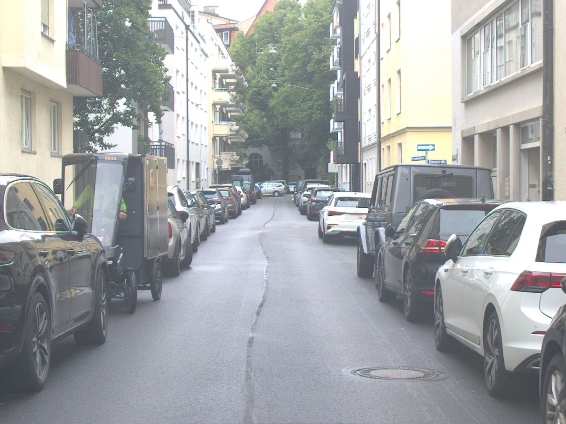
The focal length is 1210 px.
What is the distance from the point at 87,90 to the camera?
36.1m

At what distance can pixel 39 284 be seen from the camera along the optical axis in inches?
337

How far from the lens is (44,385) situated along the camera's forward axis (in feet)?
29.3

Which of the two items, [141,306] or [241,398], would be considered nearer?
[241,398]

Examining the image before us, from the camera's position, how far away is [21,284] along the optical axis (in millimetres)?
8456

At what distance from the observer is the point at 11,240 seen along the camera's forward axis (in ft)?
27.8

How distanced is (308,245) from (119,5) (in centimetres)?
1238

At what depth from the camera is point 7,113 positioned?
87.2 feet

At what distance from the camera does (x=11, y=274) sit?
8304 mm

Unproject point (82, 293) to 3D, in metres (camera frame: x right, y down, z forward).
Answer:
(-1.69, 0.69, 10.24)

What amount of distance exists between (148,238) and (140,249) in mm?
192

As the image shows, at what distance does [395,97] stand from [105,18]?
27.7 meters

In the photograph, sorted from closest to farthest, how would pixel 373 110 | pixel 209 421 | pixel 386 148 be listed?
1. pixel 209 421
2. pixel 386 148
3. pixel 373 110

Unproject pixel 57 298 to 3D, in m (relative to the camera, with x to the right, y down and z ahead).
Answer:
(-1.75, 0.66, 9.39)

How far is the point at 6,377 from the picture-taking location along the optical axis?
28.2ft

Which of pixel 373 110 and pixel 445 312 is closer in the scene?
pixel 445 312

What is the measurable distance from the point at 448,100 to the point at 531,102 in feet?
80.7

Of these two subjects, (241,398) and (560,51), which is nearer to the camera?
(241,398)

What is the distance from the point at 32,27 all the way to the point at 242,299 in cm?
1278

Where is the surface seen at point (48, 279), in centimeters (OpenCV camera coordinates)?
(-171, 49, 881)

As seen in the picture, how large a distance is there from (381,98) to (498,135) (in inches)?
1557

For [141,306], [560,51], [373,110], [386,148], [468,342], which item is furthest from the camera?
[373,110]

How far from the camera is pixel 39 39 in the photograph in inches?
1087
